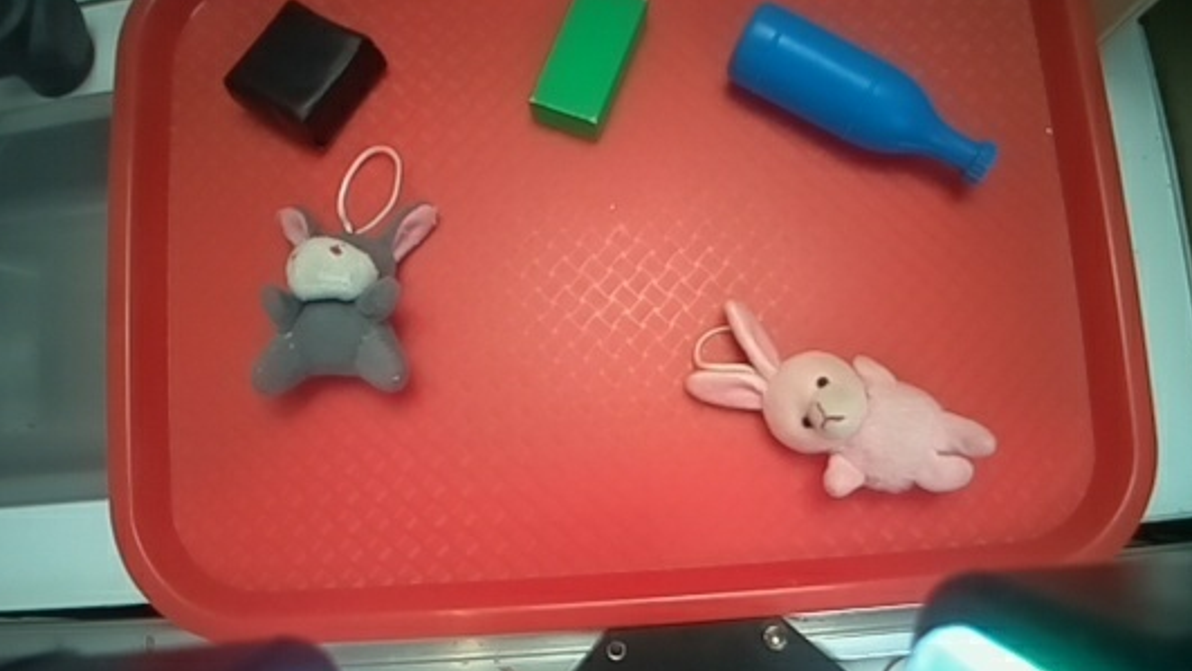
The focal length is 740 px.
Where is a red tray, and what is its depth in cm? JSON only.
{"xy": [636, 568], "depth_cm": 29.7}
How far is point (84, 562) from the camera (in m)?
0.305
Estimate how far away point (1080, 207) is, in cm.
30.7
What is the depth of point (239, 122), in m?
0.314
